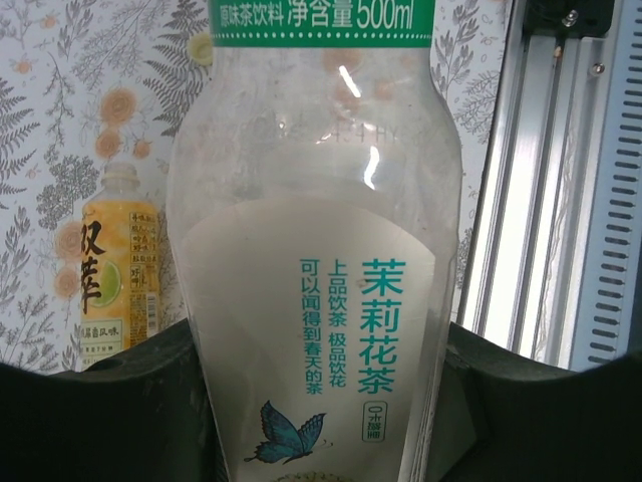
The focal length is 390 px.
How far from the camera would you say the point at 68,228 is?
1.309 feet

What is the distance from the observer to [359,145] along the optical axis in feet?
0.206

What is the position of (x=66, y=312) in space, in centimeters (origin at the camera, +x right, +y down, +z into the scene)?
(-24.9, 7.1, 38.7)

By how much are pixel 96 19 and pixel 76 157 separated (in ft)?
0.515

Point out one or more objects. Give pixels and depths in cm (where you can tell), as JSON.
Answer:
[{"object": "clear jasmine-tea bottle", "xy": [315, 201]}, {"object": "amber bottle", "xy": [118, 271], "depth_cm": 32.2}]

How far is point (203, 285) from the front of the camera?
0.238 feet

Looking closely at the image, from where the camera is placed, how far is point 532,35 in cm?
35.8

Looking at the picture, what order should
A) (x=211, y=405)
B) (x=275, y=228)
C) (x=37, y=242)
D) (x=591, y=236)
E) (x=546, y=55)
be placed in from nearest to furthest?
(x=275, y=228) < (x=211, y=405) < (x=591, y=236) < (x=546, y=55) < (x=37, y=242)

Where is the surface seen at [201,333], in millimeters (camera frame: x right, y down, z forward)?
(-24, 19, 80)

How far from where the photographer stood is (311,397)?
75 millimetres

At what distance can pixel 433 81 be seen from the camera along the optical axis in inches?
14.68

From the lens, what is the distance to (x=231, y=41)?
0.065 metres

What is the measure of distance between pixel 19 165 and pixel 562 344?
1.825ft

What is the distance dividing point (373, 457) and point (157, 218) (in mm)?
354

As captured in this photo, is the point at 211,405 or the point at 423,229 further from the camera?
the point at 211,405

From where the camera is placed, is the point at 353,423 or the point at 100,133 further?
the point at 100,133

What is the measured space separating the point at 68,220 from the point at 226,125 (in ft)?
1.344

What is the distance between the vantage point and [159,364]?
0.237ft
